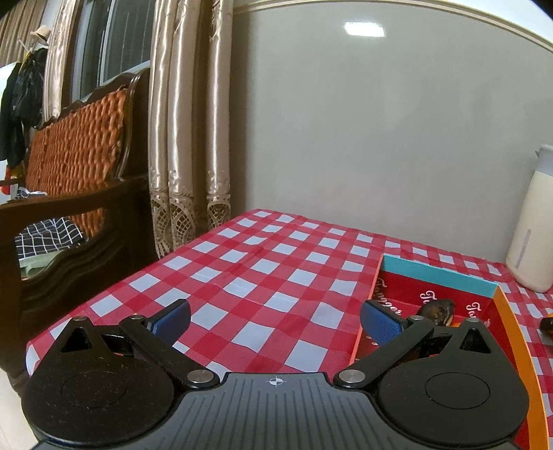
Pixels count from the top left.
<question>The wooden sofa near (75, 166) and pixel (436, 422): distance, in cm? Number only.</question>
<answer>106.8</answer>
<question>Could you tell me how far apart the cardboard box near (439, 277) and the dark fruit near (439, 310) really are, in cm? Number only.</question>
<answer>4.5</answer>
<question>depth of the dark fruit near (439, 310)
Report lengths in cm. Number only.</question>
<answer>23.4</answer>
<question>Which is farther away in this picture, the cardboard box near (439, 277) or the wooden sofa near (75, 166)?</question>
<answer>wooden sofa</answer>
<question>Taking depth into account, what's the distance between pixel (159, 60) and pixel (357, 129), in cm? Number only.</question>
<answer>48.8</answer>
